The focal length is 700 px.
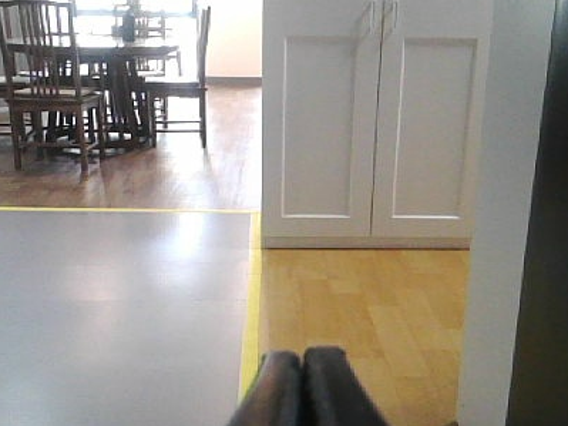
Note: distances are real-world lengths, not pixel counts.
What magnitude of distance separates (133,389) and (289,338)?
1.531 ft

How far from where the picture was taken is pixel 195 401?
1859 millimetres

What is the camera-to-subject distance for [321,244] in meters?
2.697

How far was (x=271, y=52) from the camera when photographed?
8.192 feet

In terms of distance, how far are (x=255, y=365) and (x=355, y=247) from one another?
948 mm

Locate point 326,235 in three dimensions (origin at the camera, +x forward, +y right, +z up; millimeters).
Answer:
(2684, 163, -89)

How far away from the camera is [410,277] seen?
8.024 feet

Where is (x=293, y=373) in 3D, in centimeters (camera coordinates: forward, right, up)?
(10.7, 0.2, -2.5)

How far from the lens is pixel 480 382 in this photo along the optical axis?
1507mm

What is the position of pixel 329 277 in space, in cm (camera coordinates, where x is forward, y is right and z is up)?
(245.7, 15.9, -22.7)

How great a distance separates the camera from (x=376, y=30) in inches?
97.45

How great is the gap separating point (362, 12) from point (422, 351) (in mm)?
1205

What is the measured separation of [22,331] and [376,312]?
1116 millimetres

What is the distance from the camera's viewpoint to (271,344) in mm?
2021

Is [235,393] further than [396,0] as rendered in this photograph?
No

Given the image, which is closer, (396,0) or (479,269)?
(479,269)

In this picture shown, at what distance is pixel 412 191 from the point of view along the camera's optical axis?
8.665ft

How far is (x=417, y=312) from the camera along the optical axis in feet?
7.136

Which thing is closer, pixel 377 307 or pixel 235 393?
pixel 235 393

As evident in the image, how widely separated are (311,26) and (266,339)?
3.649ft

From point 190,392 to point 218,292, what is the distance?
0.682m
